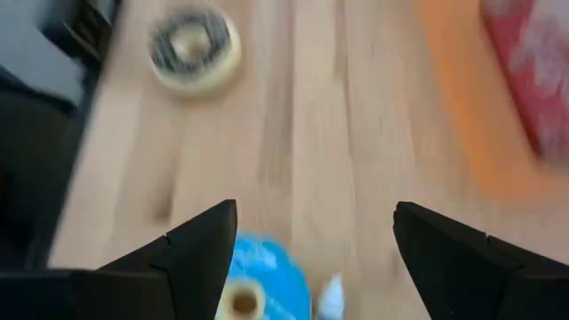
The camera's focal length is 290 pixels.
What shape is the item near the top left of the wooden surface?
It is a ring with a hole in the middle.

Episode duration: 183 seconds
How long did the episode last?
The episode lasted 183 seconds.

what is distance between the blue-iced donut at <259, 284> and point <346, 254>
~2.5 inches.

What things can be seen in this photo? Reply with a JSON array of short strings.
["wooden surface", "ring-shaped item with a dark top and a pale base", "blue item with a pale ring on it", "small whitish pointed item", "flat orange item", "red and white item", "two black gripper fingers", "dark object at the left edge"]

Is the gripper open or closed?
The gripper is open.

